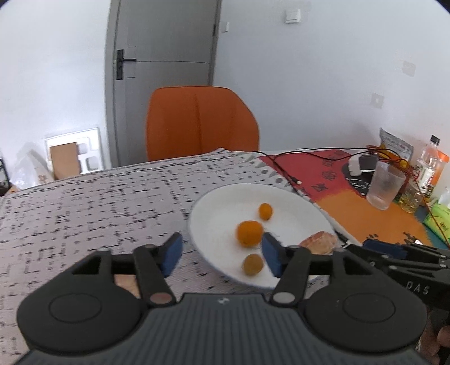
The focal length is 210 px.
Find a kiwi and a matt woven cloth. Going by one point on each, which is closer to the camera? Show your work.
Kiwi: at (253, 264), depth ≈ 23.0 cm
Matt woven cloth: at (98, 196), depth ≈ 34.0 cm
Comparison: 23.0 < 34.0
Closer: kiwi
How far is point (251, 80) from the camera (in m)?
1.216
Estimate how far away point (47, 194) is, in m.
0.323
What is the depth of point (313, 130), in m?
0.920
